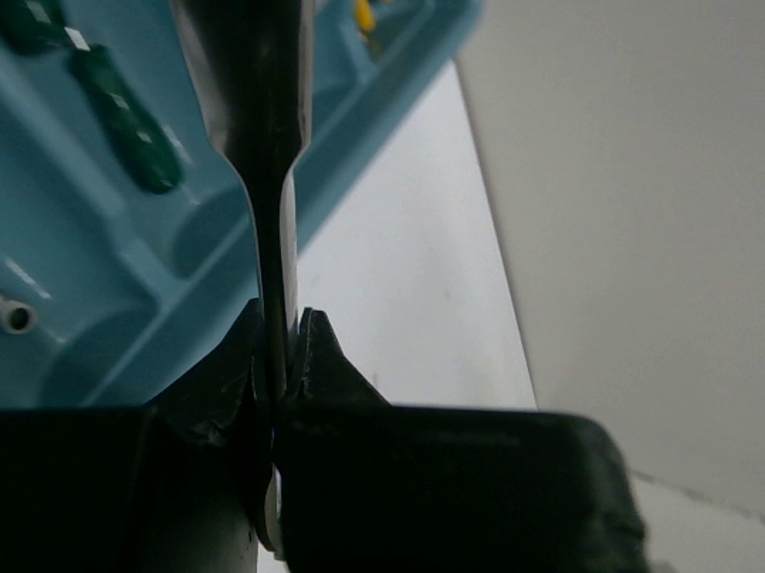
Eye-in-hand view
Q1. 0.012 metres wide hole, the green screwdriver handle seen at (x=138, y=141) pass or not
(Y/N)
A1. N.

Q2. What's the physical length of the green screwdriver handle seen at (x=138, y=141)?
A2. About 0.096 metres, I think.

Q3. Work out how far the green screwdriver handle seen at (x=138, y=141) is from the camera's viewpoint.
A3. 0.339 metres.

